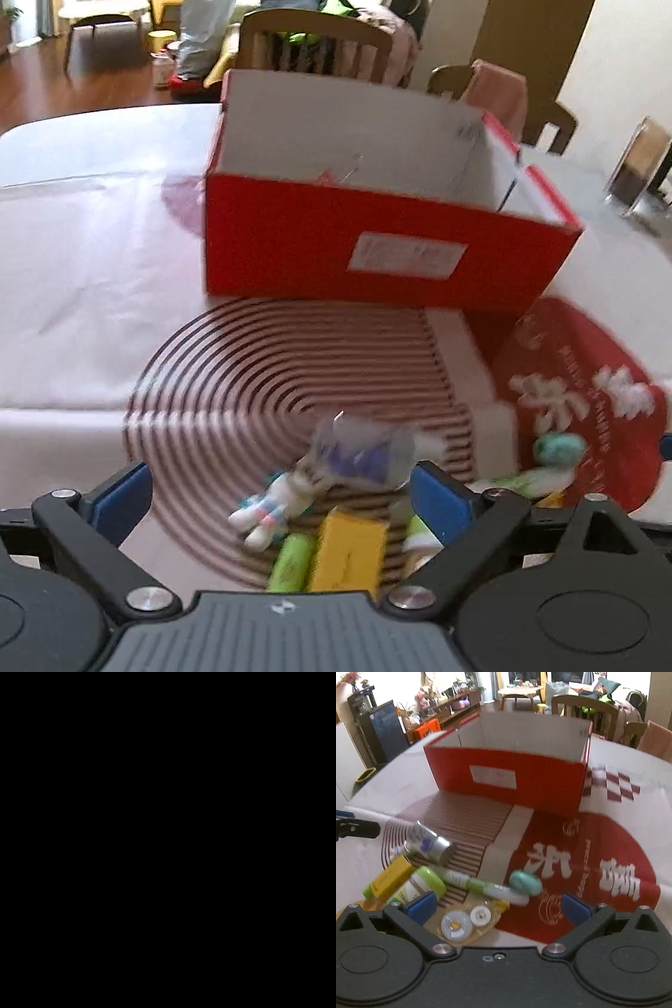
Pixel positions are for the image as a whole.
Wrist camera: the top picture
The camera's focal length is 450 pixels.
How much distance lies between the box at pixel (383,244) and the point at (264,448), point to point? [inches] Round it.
6 in

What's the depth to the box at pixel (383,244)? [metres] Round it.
0.30 m

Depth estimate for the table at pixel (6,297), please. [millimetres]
281 mm

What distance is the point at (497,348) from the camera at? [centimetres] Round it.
35 cm

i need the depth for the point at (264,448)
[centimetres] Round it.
25 cm

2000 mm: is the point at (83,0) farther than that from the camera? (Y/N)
Y

